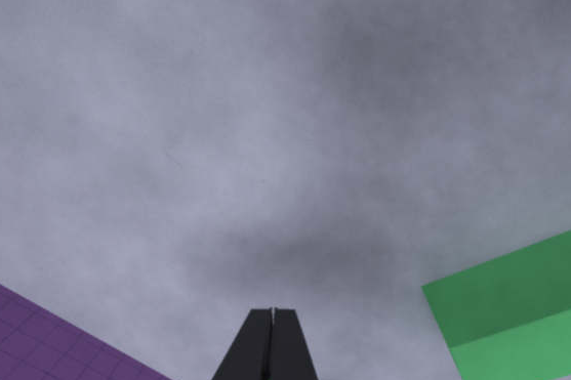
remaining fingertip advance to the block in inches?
1.0 inches.
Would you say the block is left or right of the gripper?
Right.
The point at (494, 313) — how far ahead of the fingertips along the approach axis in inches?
1.3 inches.
